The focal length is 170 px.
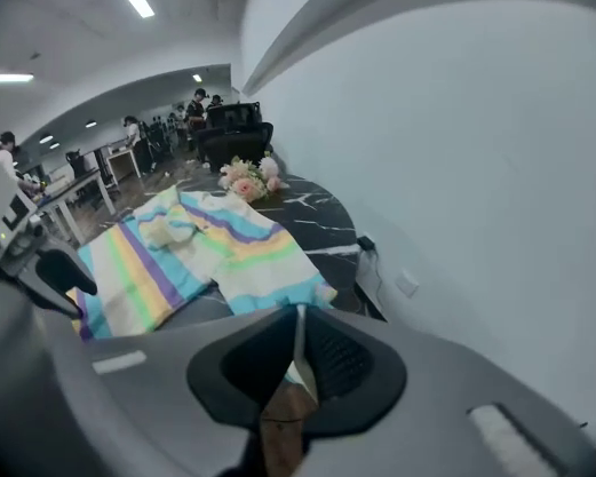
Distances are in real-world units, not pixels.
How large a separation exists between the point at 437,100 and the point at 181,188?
89.2 cm

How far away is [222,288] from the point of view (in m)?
0.25

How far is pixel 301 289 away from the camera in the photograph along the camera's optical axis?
0.24m

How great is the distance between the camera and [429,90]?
298 mm

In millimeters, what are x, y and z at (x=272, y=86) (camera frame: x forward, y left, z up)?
(1405, 282, 1582)

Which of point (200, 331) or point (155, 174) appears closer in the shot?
point (200, 331)

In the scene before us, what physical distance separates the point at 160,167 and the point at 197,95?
204.7cm

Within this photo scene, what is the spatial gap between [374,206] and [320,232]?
44.5cm

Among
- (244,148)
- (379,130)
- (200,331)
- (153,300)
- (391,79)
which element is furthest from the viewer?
(244,148)

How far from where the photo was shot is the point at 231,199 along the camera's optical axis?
1.353 feet

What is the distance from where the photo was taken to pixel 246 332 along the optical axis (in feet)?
0.24

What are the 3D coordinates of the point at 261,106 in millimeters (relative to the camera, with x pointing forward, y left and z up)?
(1969, 527, 1804)

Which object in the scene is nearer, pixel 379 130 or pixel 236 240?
pixel 236 240

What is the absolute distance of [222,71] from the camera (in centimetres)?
292.9

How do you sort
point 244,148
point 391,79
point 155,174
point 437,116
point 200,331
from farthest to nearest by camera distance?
point 155,174
point 244,148
point 391,79
point 437,116
point 200,331

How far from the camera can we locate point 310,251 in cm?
31.3

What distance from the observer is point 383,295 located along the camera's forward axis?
30.50 inches

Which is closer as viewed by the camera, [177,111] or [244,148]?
[244,148]

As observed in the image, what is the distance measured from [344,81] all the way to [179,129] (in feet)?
16.71

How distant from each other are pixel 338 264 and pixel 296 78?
1.36 m

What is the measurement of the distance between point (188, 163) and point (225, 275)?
465.0 cm

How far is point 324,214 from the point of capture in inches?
16.08

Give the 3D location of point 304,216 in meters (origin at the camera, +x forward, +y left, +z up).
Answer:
(0.400, -0.016, 0.051)
